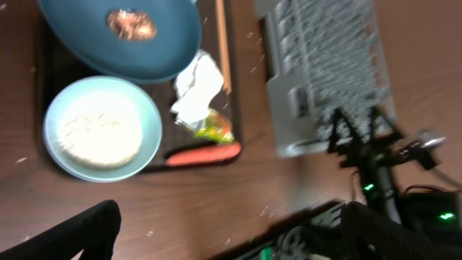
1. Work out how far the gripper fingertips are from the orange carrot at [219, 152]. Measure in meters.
The gap from the gripper tips to the orange carrot at [219, 152] is around 0.287 m.
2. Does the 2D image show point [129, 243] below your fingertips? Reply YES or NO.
YES.
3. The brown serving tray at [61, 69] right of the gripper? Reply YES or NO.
NO
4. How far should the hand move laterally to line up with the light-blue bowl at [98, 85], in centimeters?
The horizontal offset in the image from the tool tip to the light-blue bowl at [98, 85] is 15.9 cm to the left.
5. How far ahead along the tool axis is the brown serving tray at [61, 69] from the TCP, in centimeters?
Along the gripper's pointing direction, the brown serving tray at [61, 69] lies ahead of the fingertips by 21.6 cm.
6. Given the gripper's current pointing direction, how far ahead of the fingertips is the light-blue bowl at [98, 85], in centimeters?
For the fingertips to be even with the light-blue bowl at [98, 85], the arm must advance 20.0 cm.
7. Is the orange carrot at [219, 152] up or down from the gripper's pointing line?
In gripper coordinates, the vertical direction toward the orange carrot at [219, 152] is down.
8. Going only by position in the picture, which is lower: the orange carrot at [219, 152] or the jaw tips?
In the picture, the jaw tips appear lower than the orange carrot at [219, 152].
